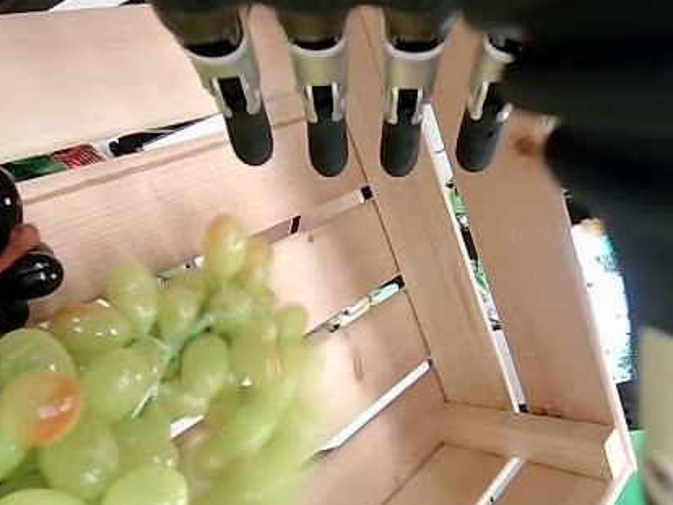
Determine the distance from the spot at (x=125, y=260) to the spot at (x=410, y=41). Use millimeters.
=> 179 millimeters
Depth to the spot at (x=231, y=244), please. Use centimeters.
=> 22.5 centimeters
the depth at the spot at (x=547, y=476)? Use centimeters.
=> 29.4 centimeters
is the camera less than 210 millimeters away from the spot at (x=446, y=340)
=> no
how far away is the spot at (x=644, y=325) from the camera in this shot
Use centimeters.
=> 10.0 centimeters
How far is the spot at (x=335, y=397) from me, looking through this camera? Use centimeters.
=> 31.1 centimeters
